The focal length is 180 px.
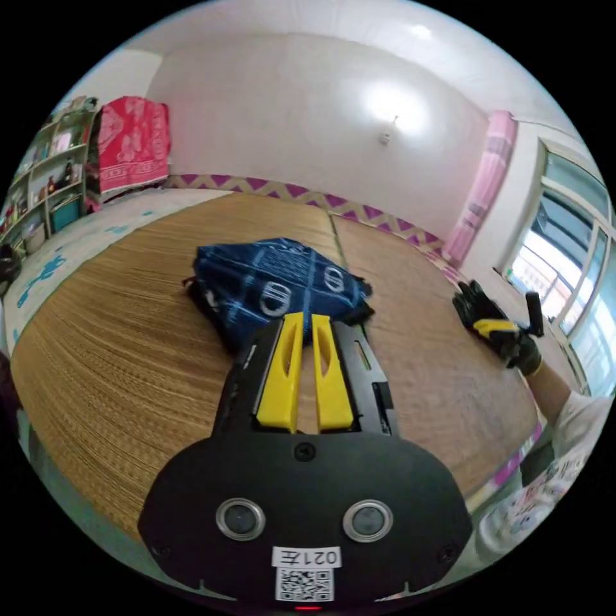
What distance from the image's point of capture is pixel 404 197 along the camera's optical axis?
5.685 feet

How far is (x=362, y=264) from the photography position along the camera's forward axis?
86.9cm

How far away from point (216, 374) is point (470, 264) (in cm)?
256.3

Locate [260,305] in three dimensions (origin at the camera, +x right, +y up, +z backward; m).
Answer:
(-0.095, 0.013, -0.326)

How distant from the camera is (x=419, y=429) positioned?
0.302 m

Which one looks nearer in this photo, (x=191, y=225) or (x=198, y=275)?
(x=198, y=275)

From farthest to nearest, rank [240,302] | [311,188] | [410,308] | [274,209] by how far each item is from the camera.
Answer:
[311,188]
[274,209]
[410,308]
[240,302]

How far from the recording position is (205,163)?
4.745 ft

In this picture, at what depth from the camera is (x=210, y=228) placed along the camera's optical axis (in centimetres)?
75.5

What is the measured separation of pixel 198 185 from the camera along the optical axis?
63.33 inches

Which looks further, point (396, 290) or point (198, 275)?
point (396, 290)

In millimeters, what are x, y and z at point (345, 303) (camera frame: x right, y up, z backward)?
(82, 23, -433)

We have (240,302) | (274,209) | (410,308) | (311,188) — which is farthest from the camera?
(311,188)

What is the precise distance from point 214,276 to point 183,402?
24.4 cm

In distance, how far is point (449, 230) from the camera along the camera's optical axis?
1.884 metres

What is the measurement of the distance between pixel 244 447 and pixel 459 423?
0.542 metres

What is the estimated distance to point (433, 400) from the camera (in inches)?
14.36

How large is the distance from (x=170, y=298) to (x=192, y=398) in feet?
0.905

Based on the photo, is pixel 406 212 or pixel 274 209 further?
pixel 406 212

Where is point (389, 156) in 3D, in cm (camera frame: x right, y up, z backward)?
(84.2, 168.9, -142.5)

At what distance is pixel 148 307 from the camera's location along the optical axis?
33.4cm

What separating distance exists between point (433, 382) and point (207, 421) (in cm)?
52.8

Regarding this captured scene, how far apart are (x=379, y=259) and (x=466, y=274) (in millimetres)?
1620
